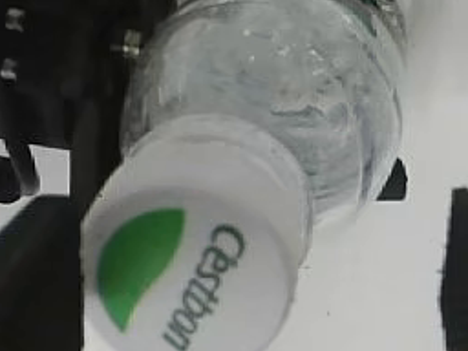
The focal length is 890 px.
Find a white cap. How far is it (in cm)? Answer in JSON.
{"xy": [198, 229], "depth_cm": 11.2}
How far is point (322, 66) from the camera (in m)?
0.168
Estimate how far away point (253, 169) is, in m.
0.117
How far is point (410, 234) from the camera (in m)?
0.306
